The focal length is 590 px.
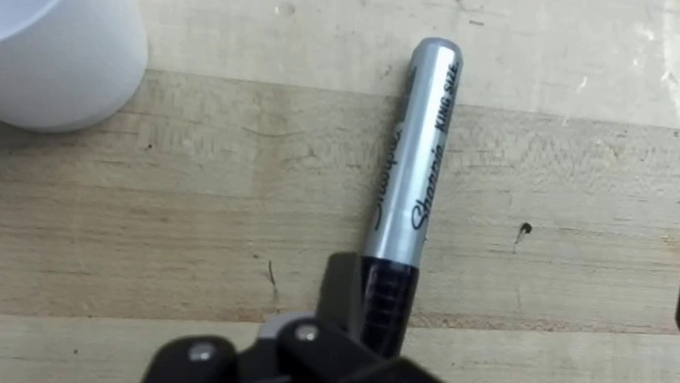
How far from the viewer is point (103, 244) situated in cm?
22.2

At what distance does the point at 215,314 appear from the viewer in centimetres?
22.2

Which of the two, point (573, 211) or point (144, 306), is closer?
point (144, 306)

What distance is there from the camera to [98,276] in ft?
0.72

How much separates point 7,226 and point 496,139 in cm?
18.4

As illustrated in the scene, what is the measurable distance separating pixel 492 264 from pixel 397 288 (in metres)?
0.05

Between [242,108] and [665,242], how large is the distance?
0.19 m

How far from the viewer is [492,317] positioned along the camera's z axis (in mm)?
231

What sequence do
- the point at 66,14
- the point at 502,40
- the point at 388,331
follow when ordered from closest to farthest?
the point at 66,14 < the point at 388,331 < the point at 502,40

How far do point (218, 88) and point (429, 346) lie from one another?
0.421 feet

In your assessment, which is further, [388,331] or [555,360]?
[555,360]

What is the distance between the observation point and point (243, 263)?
226 millimetres

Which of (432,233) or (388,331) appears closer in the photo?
(388,331)

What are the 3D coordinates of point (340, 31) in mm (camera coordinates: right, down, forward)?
(1, -64, 244)

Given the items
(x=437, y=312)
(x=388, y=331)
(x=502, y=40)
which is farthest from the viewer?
(x=502, y=40)

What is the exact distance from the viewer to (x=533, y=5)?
25.6 centimetres

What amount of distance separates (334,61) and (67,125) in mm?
99

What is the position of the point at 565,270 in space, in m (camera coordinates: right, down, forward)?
(0.094, 0.033, 0.237)

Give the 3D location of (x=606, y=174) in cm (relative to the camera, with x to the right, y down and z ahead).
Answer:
(11.5, -0.8, 24.6)

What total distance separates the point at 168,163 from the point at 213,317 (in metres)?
0.06

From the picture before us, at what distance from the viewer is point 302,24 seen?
0.798ft

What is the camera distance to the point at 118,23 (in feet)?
0.62

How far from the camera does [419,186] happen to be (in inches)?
8.52
